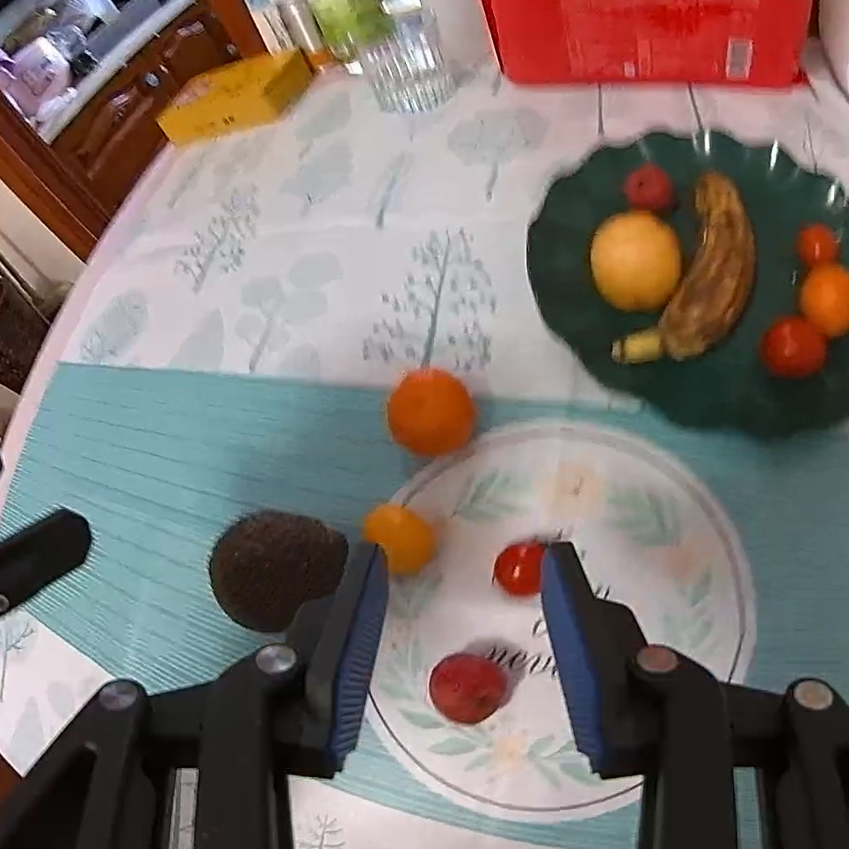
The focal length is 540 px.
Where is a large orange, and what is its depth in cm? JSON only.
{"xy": [429, 404], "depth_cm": 26.8}
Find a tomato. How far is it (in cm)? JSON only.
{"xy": [791, 349], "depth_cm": 24.2}
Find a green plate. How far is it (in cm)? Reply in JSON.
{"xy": [717, 388], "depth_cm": 26.4}
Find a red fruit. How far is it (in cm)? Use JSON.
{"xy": [468, 686], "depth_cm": 21.3}
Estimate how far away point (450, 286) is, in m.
0.34
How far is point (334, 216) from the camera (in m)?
0.40
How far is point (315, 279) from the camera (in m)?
0.38
